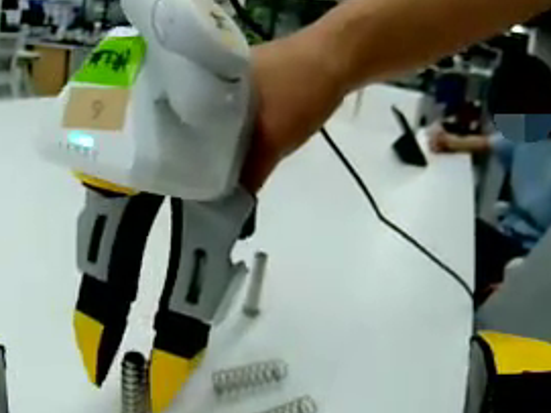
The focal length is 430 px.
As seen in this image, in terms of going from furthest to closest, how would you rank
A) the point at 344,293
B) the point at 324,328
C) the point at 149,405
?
1. the point at 344,293
2. the point at 324,328
3. the point at 149,405

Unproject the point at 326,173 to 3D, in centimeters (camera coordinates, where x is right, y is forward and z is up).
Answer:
(10.2, 85.4, 6.4)

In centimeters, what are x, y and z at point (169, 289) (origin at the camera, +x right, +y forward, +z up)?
(-4.9, 19.9, -4.1)

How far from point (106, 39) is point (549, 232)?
1.417ft

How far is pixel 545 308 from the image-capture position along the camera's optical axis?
0.321 metres

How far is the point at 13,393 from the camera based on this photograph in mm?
223

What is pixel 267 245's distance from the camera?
0.511 m

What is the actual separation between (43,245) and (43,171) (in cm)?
23.6

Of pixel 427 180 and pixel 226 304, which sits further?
pixel 427 180

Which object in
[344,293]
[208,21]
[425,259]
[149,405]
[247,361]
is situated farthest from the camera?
[425,259]

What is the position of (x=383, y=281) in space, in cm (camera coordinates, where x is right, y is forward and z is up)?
(12.1, 47.0, -8.6)

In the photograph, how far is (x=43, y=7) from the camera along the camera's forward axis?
5.034 metres

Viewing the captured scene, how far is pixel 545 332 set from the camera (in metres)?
0.302

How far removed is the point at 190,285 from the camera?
19.4 cm

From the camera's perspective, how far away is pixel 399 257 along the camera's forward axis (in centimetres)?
53.8

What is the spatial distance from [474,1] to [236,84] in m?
0.158

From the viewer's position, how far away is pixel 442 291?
0.462 m

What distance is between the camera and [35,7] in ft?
16.414

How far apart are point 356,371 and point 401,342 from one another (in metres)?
0.066

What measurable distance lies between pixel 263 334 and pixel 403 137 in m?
0.906

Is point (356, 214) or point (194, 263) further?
point (356, 214)

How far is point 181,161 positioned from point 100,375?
0.489 feet
